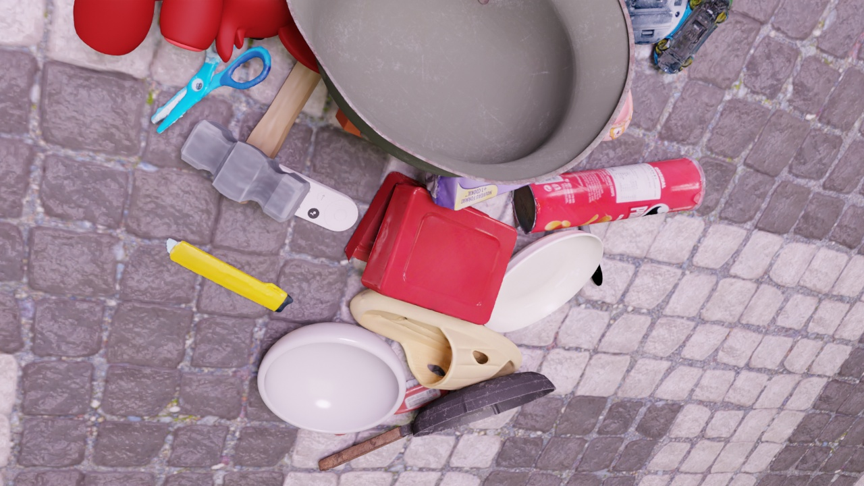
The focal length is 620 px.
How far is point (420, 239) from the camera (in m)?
0.645
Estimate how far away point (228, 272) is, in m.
0.689
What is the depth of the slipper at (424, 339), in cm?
78.0
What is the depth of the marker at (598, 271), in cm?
83.6
